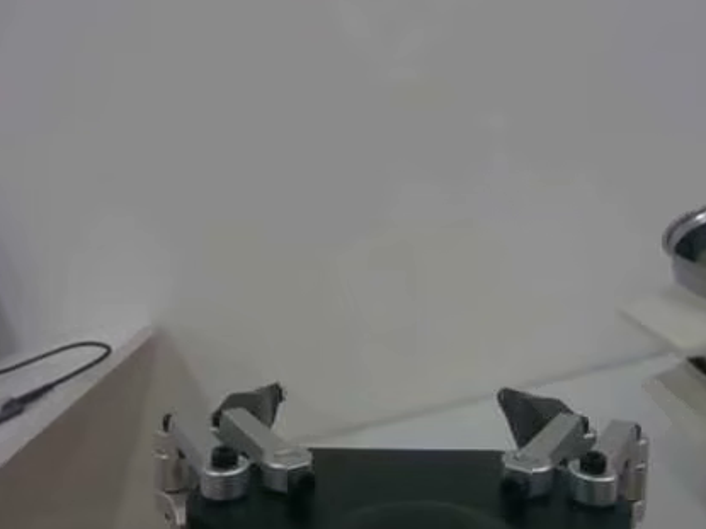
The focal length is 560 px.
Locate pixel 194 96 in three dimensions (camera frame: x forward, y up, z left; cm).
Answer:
(64.7, 19.2, 18.1)

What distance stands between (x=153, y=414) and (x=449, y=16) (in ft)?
1.954

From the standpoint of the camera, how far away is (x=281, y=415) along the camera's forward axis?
0.701m

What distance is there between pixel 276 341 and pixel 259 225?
0.142 meters

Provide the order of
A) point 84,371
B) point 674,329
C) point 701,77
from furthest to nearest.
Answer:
point 701,77
point 84,371
point 674,329

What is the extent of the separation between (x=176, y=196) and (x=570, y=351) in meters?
0.502

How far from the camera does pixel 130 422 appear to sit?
2.384 feet

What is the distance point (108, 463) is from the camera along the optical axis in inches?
29.23

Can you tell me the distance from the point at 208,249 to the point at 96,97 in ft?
0.711

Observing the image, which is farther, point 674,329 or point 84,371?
point 84,371

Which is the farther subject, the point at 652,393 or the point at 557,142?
the point at 557,142

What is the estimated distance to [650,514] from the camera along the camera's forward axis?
42.9 centimetres

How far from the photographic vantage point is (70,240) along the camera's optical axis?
27.15 inches

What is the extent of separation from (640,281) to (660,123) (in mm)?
179

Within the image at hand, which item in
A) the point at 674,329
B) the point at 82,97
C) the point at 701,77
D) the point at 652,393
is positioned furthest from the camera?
the point at 82,97

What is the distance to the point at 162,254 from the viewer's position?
68.1 centimetres

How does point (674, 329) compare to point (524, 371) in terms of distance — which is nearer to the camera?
point (674, 329)

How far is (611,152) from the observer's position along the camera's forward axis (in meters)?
0.619

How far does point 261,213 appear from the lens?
0.662m

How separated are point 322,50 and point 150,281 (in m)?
0.340

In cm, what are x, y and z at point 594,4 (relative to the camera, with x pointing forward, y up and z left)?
(59.6, 28.1, -26.1)

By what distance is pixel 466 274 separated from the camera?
2.140 ft

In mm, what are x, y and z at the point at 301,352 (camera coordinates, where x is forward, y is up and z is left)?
(686, -108, 62)
